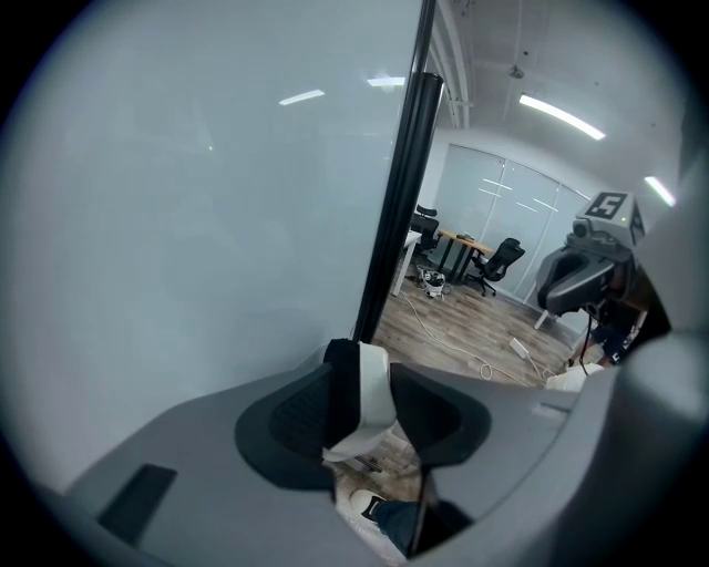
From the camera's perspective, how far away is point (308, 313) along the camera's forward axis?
9.2 cm

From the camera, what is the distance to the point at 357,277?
130mm

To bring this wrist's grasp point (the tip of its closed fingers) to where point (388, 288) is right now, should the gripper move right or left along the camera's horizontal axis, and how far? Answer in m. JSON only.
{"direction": "right", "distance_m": 0.028}

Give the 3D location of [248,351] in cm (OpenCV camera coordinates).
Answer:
(-4.7, 3.0, 6.3)

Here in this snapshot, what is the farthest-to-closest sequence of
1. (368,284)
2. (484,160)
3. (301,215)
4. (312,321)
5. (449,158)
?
(449,158) > (484,160) > (368,284) > (312,321) > (301,215)

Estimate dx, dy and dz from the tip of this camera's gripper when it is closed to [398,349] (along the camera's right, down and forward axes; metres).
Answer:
(0.352, 0.505, 1.233)

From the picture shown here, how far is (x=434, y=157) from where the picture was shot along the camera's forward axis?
8.847ft

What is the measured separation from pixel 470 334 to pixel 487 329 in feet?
1.326

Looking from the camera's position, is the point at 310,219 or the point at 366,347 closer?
the point at 310,219

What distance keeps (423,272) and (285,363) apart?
8.684ft

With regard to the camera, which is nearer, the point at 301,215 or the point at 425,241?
the point at 301,215

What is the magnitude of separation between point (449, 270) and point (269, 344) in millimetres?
3570

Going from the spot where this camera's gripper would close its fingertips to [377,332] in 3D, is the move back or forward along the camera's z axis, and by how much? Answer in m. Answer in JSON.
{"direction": "forward", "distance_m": 1.363}

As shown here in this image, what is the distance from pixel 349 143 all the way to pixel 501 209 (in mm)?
3950

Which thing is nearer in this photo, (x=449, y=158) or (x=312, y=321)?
(x=312, y=321)

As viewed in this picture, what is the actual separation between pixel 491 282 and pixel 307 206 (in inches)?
158.41

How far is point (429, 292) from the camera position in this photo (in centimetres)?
217.8

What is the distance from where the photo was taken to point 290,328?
0.274ft

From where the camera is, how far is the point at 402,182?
0.119 m

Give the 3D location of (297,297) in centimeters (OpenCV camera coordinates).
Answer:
(-2.8, 0.7, 7.9)

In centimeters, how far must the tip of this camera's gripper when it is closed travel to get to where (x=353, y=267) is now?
6.6

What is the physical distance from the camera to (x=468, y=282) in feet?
9.437

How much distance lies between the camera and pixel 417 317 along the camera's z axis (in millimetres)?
1746

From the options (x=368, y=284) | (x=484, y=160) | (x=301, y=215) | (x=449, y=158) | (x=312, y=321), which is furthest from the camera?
(x=449, y=158)

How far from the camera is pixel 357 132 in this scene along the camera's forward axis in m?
0.062

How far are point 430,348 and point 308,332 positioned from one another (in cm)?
157.9

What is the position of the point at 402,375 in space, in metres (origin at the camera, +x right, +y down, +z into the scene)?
(0.026, 0.051, 0.084)
